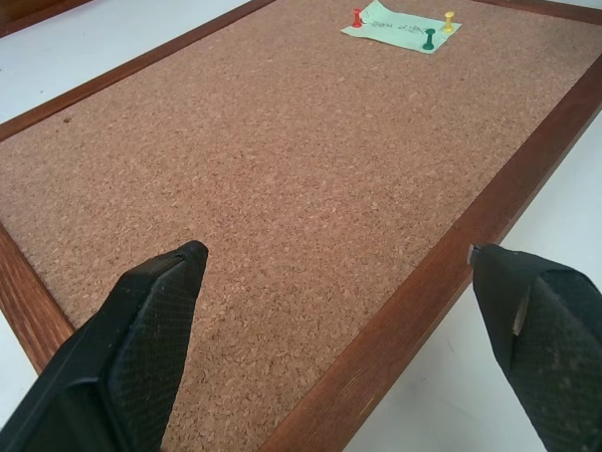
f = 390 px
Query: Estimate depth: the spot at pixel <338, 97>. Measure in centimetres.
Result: 24.3 cm, roughly.
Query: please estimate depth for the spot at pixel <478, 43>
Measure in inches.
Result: Maybe 10.5 in.
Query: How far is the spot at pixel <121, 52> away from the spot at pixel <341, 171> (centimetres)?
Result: Roughly 24.7 cm in a straight line.
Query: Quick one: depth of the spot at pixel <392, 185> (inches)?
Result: Depth: 7.4 in.
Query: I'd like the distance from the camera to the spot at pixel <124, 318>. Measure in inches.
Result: Depth: 2.6 in.
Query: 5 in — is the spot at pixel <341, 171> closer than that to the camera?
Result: Nope.
